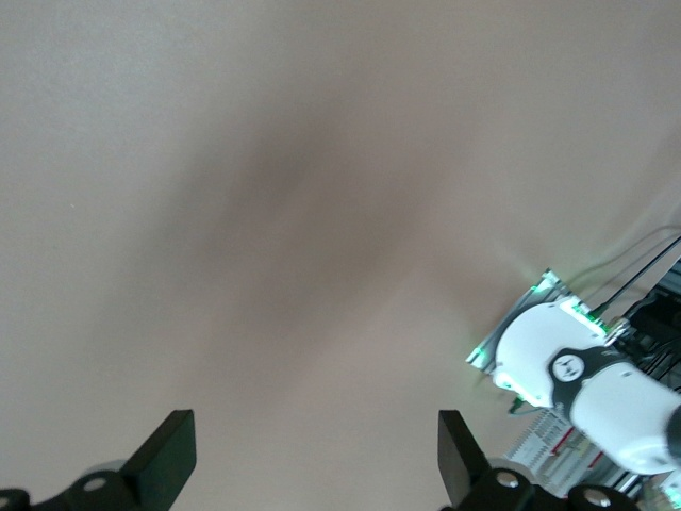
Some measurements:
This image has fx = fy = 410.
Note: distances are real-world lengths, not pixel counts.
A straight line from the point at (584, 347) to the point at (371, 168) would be 15in long.
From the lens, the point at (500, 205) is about 22in away.
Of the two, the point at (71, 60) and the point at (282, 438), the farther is the point at (282, 438).
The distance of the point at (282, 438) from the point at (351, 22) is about 21in.
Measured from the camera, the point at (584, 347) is 22in away.
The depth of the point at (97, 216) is 16in.
